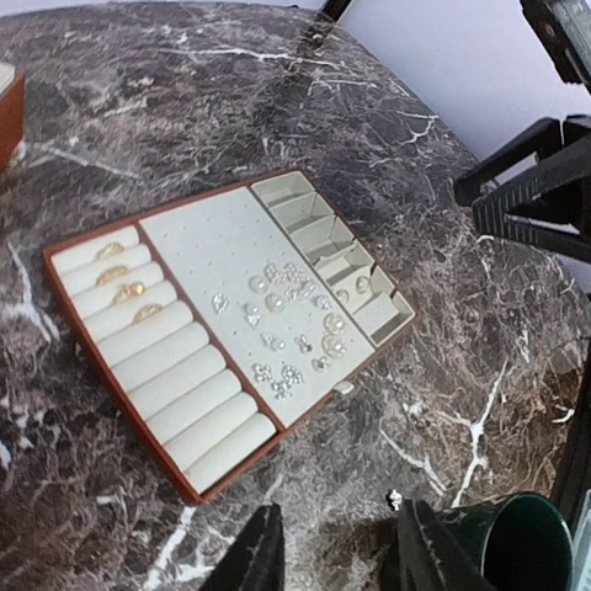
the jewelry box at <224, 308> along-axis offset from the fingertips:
0.145m
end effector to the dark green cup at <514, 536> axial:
0.078m
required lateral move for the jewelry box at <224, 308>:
Left
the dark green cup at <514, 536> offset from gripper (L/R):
Right: 0.111m
